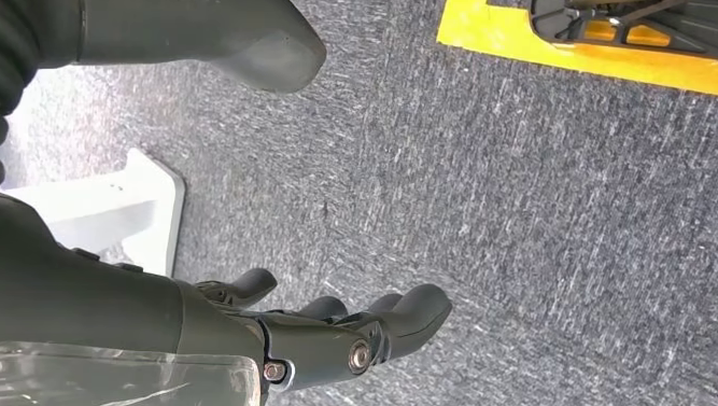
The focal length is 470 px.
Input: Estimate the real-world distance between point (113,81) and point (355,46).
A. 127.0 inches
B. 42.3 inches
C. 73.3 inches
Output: B
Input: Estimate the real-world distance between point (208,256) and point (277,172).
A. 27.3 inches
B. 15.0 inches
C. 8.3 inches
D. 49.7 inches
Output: B
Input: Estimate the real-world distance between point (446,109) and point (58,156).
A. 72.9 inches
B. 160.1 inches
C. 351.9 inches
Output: A
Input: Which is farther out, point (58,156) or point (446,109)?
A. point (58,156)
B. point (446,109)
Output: A
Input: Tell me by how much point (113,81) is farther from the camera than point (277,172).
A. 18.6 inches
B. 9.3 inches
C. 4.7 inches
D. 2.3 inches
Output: A
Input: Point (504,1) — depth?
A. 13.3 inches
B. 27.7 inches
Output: B
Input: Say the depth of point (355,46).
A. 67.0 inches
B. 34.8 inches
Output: B
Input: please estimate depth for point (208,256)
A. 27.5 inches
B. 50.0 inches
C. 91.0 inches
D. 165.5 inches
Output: B
